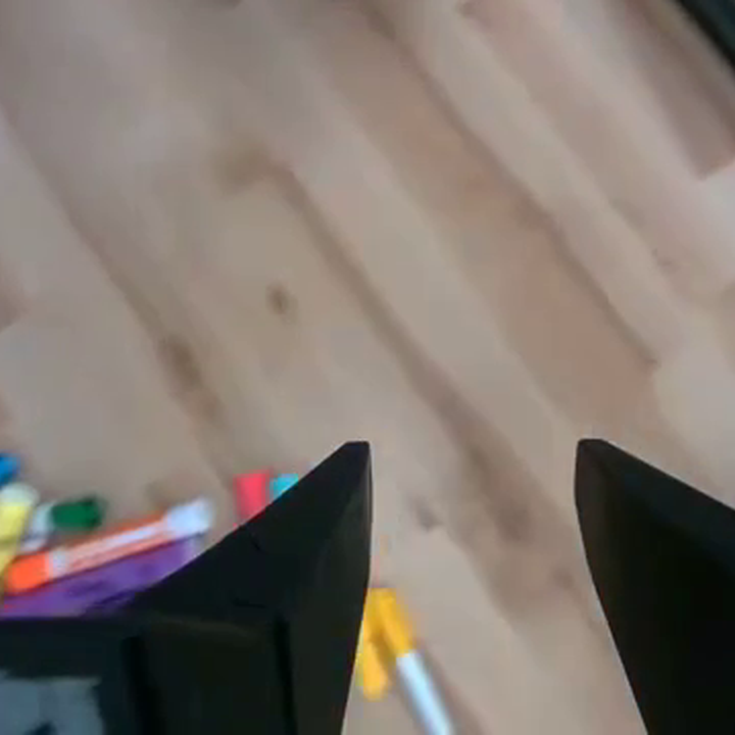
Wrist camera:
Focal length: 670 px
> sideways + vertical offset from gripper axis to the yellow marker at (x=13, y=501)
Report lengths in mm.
Left: 229 mm; down: 136 mm.
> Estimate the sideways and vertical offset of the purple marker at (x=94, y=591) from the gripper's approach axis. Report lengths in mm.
Left: 192 mm; down: 189 mm.
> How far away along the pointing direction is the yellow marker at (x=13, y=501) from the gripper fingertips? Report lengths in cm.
20.4 cm.
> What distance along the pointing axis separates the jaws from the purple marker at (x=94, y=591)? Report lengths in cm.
19.7 cm.
